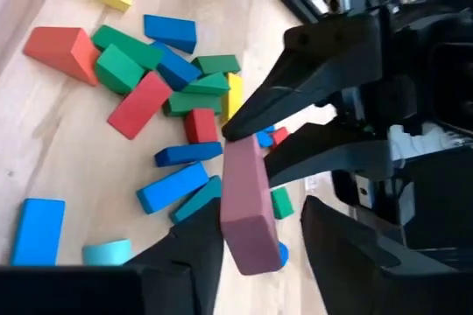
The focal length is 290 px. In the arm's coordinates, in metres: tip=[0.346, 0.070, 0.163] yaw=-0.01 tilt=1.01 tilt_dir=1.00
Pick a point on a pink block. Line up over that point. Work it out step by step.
Pink block: at (247, 211)
Where the gripper would land: (118, 249)
Offset right in the image ≈ -0.019 m, after correcting for the viewing angle (in raw pixels, the point is right of the landing spot)
Offset up in the image ≈ -0.007 m, after correcting for the viewing angle (in raw pixels, the point is above the landing spot)
Image right, in the arm's axes = (cos(yaw), sin(yaw)) = (cos(-0.01), sin(-0.01)) = (1.000, -0.010)
Image up, in the arm's axes = (-sin(yaw), cos(yaw)) = (0.010, 1.000)
Move = offset right · image right + offset up · image up = -0.019 · (1.000, -0.010) + (-0.007) · (0.010, 1.000) = (-0.019, -0.007) m
Target = tip + move = (0.346, 0.070) + (-0.019, -0.007) = (0.327, 0.063) m
Length of the move = √((-0.019)² + (-0.007)²) = 0.02025 m
Already lined up (within 0.02 m)? 0.02025 ≥ 0.02, so no
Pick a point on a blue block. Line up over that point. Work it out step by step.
Blue block: at (38, 230)
Where the gripper would land: (118, 249)
Offset right in the image ≈ -0.056 m
Offset up in the image ≈ 0.007 m
Image right, in the arm's axes = (cos(yaw), sin(yaw)) = (cos(-0.01), sin(-0.01)) = (1.000, -0.010)
Image up, in the arm's axes = (-sin(yaw), cos(yaw)) = (0.010, 1.000)
Move = offset right · image right + offset up · image up = -0.056 · (1.000, -0.010) + 0.007 · (0.010, 1.000) = (-0.056, 0.008) m
Target = tip + move = (0.346, 0.070) + (-0.056, 0.008) = (0.290, 0.078) m
Length of the move = √((-0.056)² + 0.008²) = 0.057 m
Already lined up (within 0.02 m)? 0.057 ≥ 0.02, so no
